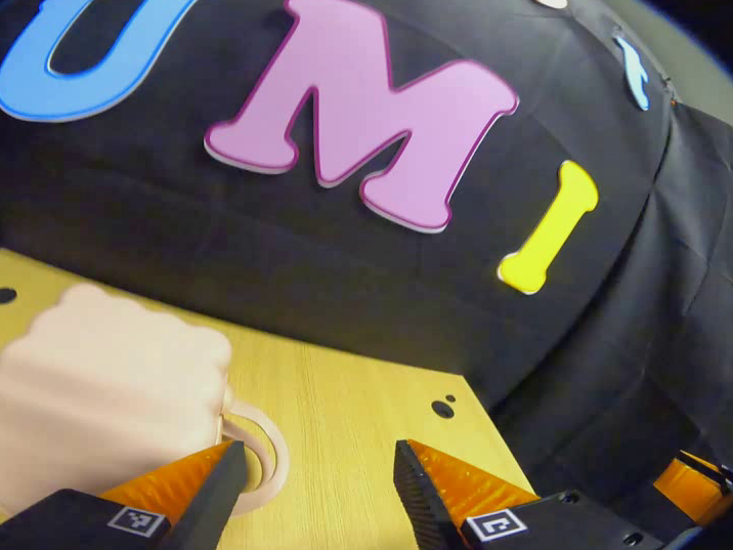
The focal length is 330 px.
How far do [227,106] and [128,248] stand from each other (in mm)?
254

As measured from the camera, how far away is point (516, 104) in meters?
0.399

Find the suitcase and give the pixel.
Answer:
[85,399]

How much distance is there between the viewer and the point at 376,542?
1.003ft

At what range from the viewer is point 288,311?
0.514 meters

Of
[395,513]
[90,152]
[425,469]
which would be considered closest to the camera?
[425,469]

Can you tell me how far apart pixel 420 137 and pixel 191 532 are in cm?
45.9

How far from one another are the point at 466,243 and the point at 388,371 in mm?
368

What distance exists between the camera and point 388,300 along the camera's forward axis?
0.548 m

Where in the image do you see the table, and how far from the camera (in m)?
(336, 415), 0.527 m

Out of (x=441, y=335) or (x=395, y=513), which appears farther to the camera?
(x=441, y=335)

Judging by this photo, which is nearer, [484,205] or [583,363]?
[484,205]

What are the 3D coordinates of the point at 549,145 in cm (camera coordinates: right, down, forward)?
(30.9, -24.8, 45.1)

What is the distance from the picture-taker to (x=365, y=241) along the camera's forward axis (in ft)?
1.527

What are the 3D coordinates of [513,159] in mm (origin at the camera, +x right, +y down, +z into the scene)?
(230, -205, 450)

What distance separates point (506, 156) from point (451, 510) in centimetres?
50.3

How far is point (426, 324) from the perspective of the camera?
1.999 ft

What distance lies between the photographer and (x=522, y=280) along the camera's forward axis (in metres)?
0.600

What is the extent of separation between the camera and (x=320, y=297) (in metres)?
0.509
